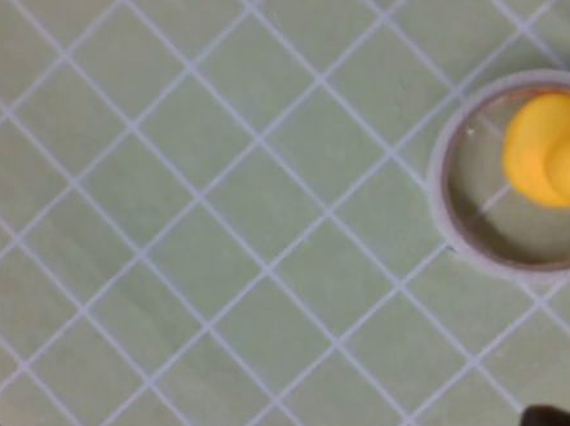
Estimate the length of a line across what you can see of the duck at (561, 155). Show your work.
True span ≈ 4.8 cm
Opposite edges: (560, 207), (564, 93)
Span in the image = sqrt((564 - 560)^2 + (207 - 93)^2) = 114 px
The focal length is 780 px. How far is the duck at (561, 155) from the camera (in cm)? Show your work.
Depth = focal length * true span / span in the image = 780 * 4.8 / 114 = 32.8 cm
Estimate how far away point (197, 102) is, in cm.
37.0
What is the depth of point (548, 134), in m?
0.328
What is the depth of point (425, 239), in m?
0.359
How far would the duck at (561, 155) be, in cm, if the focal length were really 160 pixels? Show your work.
Depth = focal length * true span / span in the image = 160 * 4.8 / 114 = 6.7 cm
